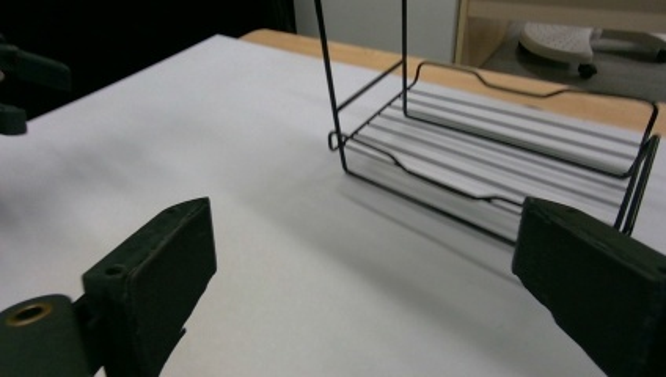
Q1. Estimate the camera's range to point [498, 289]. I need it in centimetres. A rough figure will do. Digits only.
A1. 22

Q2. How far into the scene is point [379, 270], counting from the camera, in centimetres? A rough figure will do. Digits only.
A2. 24

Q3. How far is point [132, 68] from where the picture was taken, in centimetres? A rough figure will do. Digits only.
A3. 139

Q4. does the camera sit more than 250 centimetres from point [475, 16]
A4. No

